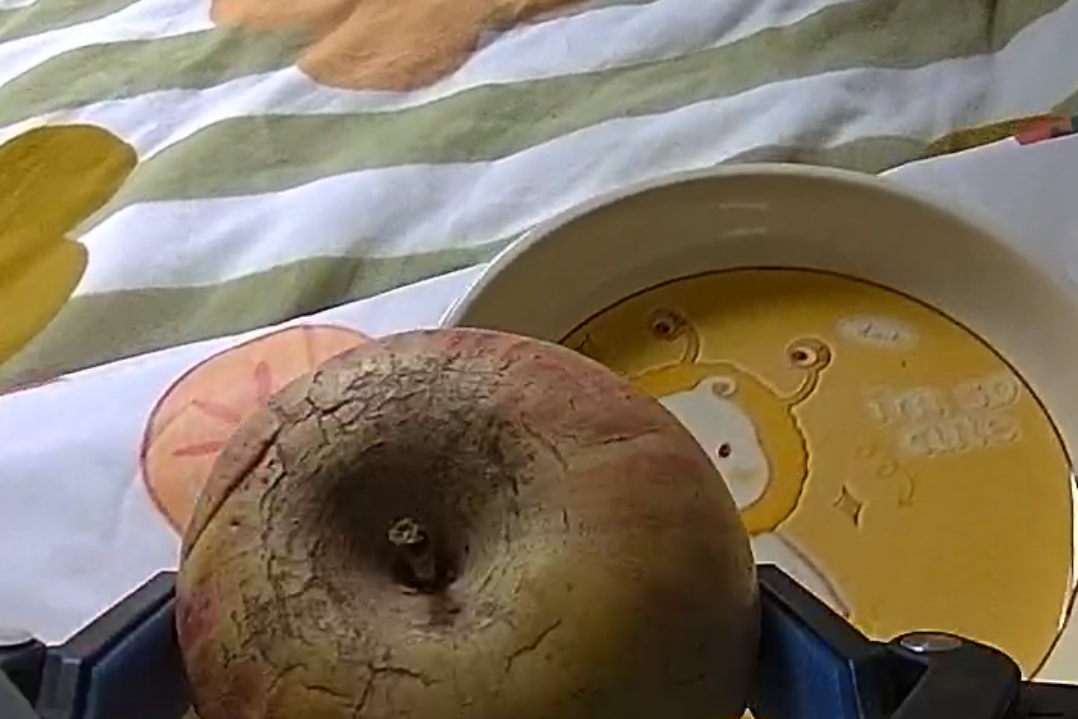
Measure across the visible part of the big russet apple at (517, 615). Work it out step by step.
Real size ≈ 6.4 cm
Edge pixels: (178, 615), (757, 615)
Size in pixels = 757 - 178 = 579 px
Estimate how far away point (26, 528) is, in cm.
31.8
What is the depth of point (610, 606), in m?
0.111
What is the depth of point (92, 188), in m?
0.697
